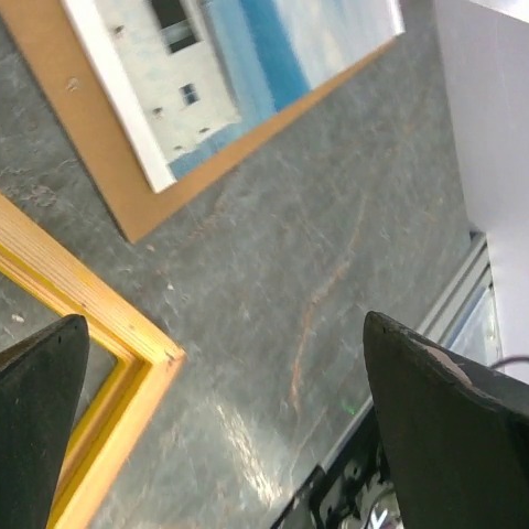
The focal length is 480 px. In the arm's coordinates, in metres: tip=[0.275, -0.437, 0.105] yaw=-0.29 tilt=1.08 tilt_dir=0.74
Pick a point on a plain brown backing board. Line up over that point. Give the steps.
Plain brown backing board: at (133, 212)
Going straight down, the gripper lands at: (85, 304)
Error right in the image ≈ 0.027 m
Error up in the image ≈ 0.042 m
Image right, in the arm's axes = (cos(yaw), sin(yaw)) = (cos(-0.29), sin(-0.29)) = (0.958, -0.286)
Image up, in the arm's axes = (-sin(yaw), cos(yaw)) = (0.286, 0.958)
Move = error right * image right + error up * image up = 0.027 * (0.958, -0.286) + 0.042 * (0.286, 0.958) = (0.038, 0.033) m
New position = tip + move = (0.275, -0.437) + (0.038, 0.033) = (0.313, -0.404) m
Distance to move = sqrt(0.038^2 + 0.033^2) = 0.050 m
Already lined up (within 0.02 m)? 0.050 >= 0.02, so no
